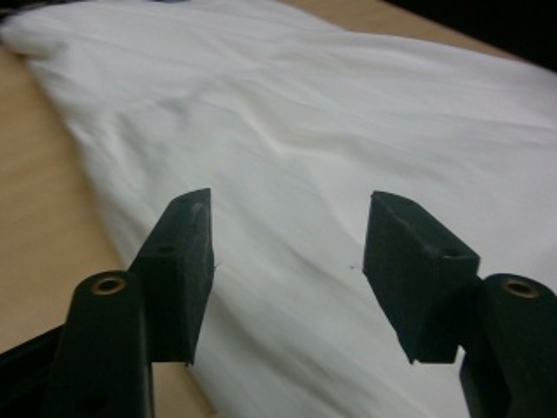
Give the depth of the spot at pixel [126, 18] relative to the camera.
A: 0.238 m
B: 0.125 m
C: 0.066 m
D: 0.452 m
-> D
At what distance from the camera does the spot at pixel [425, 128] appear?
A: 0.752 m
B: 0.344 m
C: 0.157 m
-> B
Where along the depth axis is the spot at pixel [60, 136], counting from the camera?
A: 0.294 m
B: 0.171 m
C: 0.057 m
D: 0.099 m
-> A
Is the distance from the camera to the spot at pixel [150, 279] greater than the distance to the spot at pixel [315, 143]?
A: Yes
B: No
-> B
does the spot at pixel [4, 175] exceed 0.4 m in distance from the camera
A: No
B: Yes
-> A
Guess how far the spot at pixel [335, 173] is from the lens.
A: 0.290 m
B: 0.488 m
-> A
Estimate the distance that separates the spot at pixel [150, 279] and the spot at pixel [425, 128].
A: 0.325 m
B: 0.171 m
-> A
